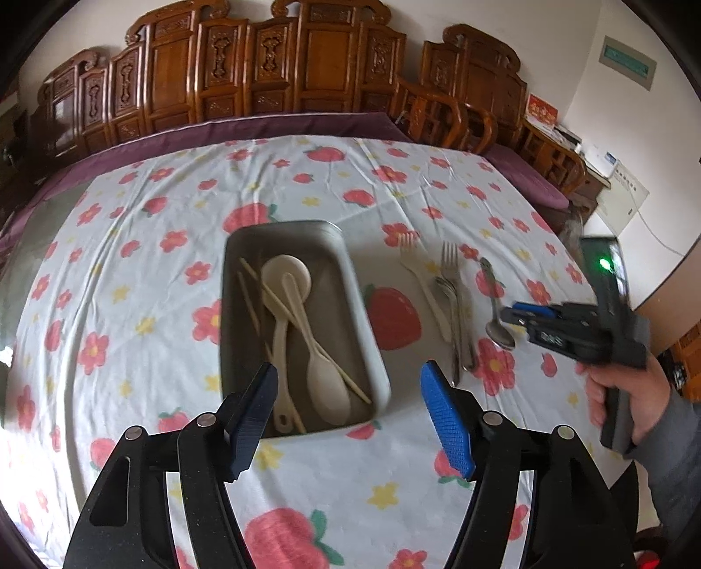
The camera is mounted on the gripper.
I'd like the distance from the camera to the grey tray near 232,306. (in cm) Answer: I'd say 24cm.
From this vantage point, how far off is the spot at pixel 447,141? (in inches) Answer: 28in.
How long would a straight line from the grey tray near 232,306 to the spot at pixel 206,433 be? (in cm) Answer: Straight line: 19cm.
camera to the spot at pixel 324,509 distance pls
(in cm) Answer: Maybe 17cm.
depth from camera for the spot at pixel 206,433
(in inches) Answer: Roughly 3in from the viewpoint.
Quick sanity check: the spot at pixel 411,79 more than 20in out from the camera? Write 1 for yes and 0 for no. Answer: 1
